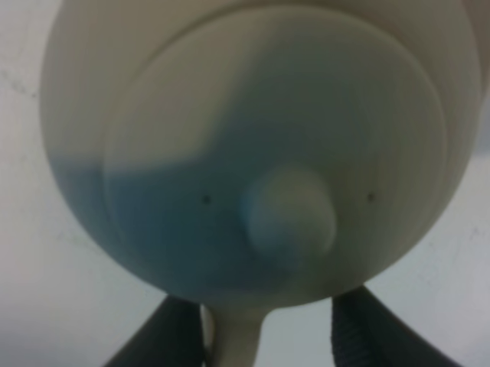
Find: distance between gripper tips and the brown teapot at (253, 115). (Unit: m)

0.06

